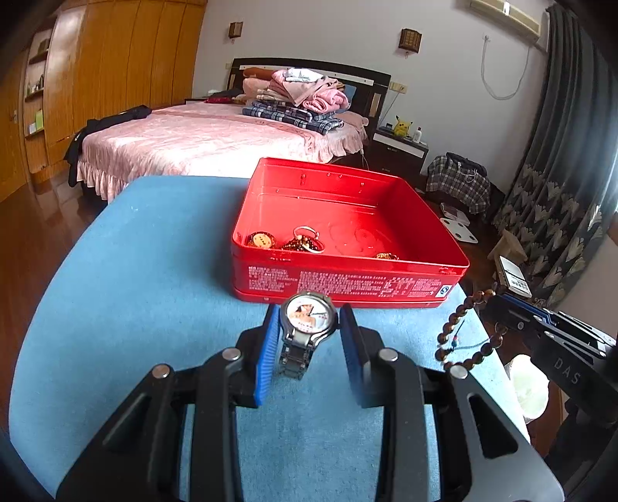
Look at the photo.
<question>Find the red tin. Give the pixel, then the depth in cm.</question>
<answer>column 347, row 216, 37.4 cm</answer>
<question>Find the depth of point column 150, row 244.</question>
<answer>approximately 24.7 cm</answer>
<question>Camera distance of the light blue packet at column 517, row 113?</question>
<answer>no light blue packet in view</answer>
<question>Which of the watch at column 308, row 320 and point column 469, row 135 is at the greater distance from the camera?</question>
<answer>point column 469, row 135</answer>
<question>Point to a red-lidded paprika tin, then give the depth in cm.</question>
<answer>red-lidded paprika tin not found</answer>
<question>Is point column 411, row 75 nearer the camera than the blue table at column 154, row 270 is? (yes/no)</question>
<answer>no</answer>
